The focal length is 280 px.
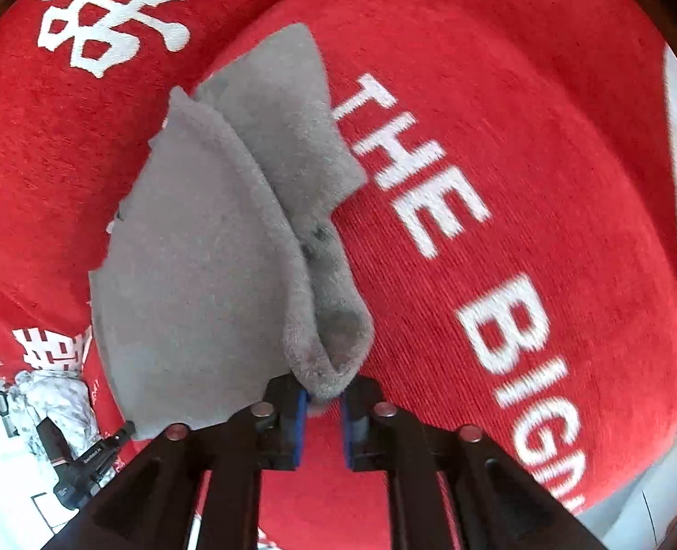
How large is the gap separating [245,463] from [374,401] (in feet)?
0.148

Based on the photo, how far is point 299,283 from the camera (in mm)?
122

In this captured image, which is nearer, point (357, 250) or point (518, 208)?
point (518, 208)

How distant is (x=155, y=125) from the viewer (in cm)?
24.0

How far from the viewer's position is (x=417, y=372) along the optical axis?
0.111 metres

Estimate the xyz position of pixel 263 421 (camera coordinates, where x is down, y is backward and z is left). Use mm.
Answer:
(44, -74, 22)

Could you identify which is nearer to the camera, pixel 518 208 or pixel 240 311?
pixel 518 208

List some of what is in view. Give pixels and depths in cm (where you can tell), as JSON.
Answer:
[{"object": "red cloth", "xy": [514, 155], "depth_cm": 9.5}, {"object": "grey garment", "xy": [203, 270], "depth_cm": 15.8}, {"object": "crumpled pale cloth", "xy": [52, 393]}]

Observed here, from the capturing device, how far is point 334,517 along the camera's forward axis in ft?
0.443

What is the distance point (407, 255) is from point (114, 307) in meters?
0.315

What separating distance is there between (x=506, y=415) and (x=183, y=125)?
27.0cm

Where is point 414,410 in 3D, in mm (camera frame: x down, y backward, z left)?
(59, -110, -34)

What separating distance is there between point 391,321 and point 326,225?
0.163ft

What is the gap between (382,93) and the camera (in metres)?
0.119

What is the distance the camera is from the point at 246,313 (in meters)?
0.145

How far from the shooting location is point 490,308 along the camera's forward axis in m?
0.099

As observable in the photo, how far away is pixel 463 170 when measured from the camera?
10.4 cm
